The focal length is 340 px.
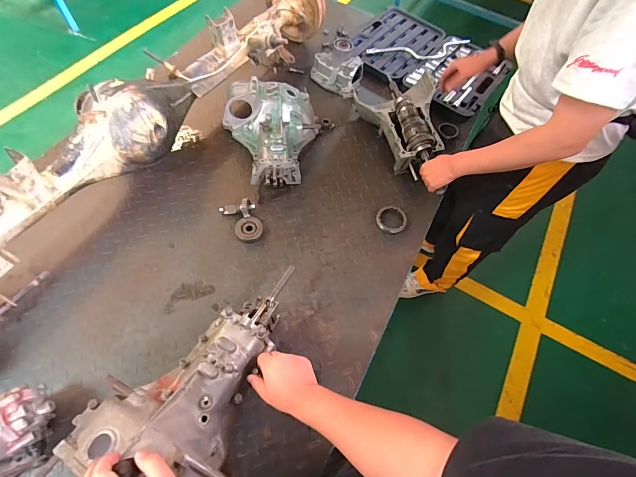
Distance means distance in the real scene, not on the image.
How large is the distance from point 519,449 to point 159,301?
2.593 ft

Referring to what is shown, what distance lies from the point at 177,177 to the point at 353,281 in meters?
0.595

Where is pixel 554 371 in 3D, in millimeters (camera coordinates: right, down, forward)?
(1119, 631, 1624)

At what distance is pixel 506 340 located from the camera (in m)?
1.646

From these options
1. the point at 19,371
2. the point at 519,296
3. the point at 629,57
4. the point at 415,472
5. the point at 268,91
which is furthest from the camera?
the point at 519,296

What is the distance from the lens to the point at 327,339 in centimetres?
81.2

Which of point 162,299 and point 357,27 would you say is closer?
point 162,299

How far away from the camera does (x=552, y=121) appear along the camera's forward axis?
0.666 metres

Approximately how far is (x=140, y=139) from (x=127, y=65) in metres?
1.953

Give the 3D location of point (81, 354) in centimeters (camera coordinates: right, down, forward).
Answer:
(-52.6, 25.9, 76.5)

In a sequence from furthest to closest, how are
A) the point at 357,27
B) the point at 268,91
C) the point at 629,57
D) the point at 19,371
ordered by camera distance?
the point at 357,27
the point at 268,91
the point at 19,371
the point at 629,57

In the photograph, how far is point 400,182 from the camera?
108.3 cm

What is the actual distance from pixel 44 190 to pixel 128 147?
8.06 inches

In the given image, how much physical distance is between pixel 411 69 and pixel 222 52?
2.334 ft

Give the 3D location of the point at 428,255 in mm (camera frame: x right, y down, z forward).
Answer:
(561, 84, 1746)

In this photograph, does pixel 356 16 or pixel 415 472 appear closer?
pixel 415 472

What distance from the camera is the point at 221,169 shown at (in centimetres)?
104.0

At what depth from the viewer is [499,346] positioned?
162.7 centimetres

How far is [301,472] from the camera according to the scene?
68.3cm

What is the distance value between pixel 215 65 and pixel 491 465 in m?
1.137

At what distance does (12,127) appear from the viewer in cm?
199.6

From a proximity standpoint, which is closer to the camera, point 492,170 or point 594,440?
point 492,170

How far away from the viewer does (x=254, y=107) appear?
1020 mm
